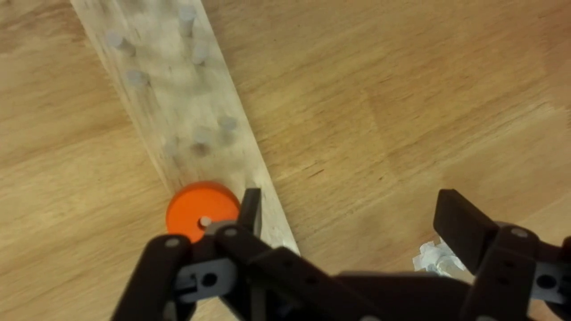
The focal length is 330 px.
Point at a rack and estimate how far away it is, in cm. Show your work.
Pixel: (178, 105)
Edge pixels: (144, 147), (239, 98)
Size in the image = √((239 - 144)² + (147 - 98)²) = 107 px
Real size ≈ 5.5 cm
Depth = focal length · real size / size in the image = 330 · 5.5 / 107 = 17.0 cm
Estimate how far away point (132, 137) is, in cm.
17.3
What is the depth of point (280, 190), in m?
0.203
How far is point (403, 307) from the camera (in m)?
0.084
